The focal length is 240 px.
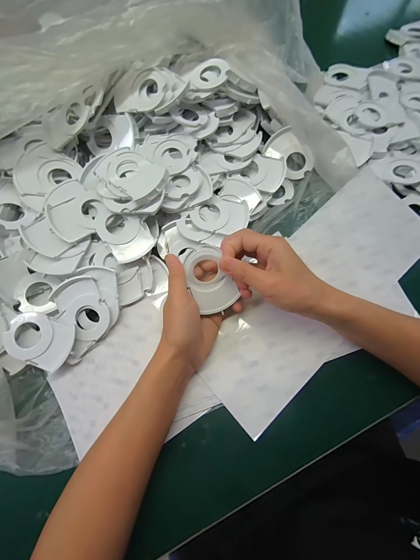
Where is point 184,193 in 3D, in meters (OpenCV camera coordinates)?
(-0.034, -0.113, 0.321)

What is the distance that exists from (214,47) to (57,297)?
0.40 metres

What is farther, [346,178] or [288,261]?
[346,178]

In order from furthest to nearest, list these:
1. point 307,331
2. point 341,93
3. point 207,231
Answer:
point 341,93, point 207,231, point 307,331

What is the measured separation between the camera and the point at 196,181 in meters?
0.33

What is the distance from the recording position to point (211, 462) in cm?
26.6

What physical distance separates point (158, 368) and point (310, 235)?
25.5cm

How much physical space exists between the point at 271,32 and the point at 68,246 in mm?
401

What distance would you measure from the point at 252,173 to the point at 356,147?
16.1 centimetres

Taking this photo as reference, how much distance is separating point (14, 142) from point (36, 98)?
0.332ft

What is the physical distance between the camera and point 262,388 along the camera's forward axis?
27.9 centimetres

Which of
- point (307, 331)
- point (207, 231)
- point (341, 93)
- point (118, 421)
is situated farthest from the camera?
point (341, 93)

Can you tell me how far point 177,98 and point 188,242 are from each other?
0.609 feet

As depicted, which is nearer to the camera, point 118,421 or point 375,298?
point 118,421

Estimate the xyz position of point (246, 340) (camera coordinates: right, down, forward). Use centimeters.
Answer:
(4.5, 7.4, 29.8)

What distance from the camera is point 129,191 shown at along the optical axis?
11.93 inches

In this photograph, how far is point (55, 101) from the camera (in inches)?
11.40

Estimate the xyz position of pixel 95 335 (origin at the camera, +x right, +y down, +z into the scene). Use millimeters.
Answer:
(-138, 66, 293)

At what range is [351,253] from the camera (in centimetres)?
32.6

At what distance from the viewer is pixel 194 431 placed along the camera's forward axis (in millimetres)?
278

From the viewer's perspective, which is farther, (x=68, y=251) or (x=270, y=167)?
(x=270, y=167)

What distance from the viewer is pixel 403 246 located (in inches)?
12.63

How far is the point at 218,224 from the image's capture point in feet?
1.10
